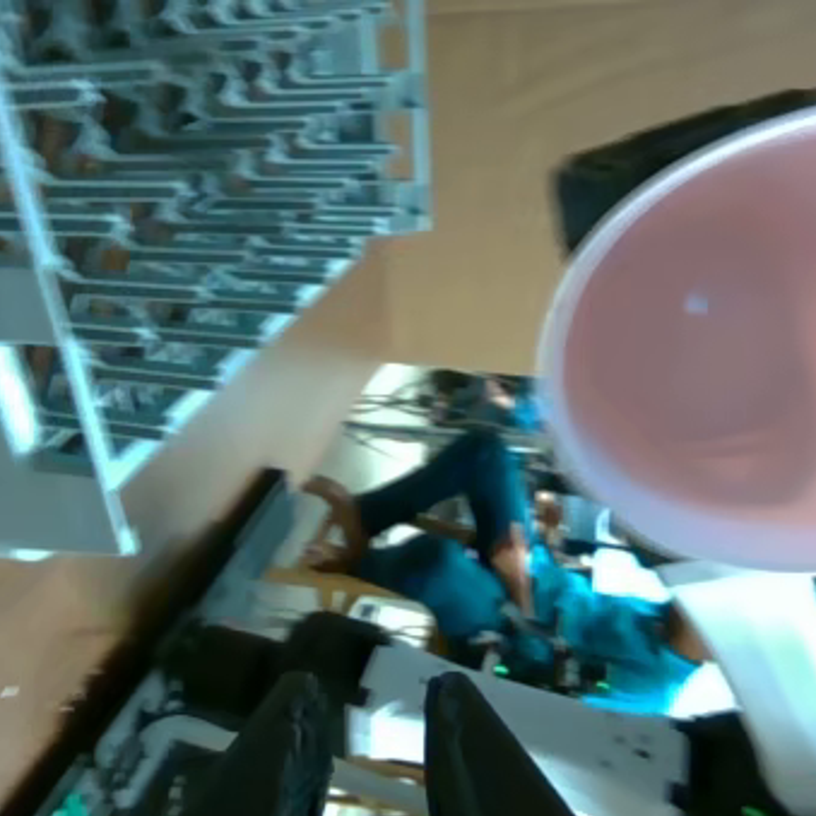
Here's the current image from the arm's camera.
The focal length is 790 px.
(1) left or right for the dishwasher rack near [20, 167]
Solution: Left, I think.
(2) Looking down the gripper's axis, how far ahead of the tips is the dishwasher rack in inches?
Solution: Around 8 inches forward.
